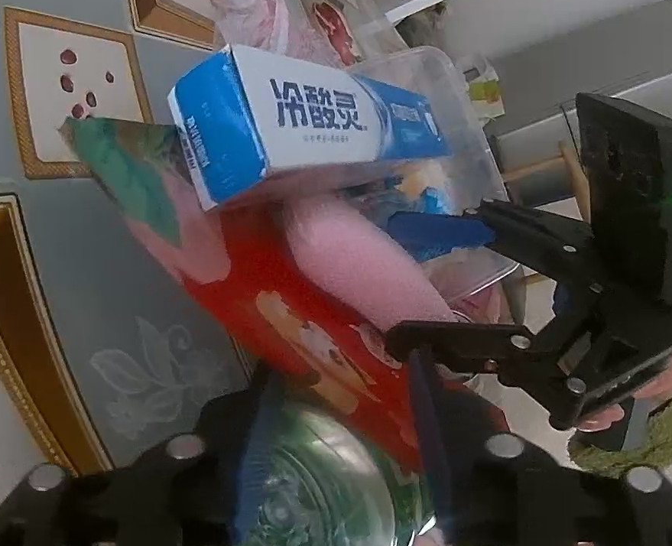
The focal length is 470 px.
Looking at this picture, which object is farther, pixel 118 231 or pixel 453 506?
pixel 118 231

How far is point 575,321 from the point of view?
0.18 metres

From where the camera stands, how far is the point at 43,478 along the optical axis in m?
0.07

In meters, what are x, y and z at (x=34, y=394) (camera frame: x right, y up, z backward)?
(-0.083, -0.035, -0.107)

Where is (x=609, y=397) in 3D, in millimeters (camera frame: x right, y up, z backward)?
(102, -48, -152)

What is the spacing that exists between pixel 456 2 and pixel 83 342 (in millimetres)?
2367

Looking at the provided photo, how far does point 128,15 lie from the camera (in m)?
0.17

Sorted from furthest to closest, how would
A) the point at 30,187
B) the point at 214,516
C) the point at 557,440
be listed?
the point at 557,440 > the point at 30,187 > the point at 214,516

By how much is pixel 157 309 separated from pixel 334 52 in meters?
0.31

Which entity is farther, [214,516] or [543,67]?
[543,67]

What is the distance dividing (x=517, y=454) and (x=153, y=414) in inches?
4.51

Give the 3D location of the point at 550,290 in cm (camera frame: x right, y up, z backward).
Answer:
(87.3, -7.8, -178.9)

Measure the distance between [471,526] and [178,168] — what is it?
12.1cm

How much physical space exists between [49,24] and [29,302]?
10.5cm

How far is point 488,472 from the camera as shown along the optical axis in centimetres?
7.7

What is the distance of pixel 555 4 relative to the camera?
1895mm

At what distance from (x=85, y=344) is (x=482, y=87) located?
2.19 metres

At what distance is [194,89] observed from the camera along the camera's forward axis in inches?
5.11

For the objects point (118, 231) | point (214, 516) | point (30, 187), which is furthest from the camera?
point (118, 231)

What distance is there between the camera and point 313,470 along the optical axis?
0.385 feet

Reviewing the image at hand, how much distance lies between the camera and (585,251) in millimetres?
224

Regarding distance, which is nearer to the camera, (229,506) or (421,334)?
(229,506)

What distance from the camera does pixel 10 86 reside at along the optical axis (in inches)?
4.64
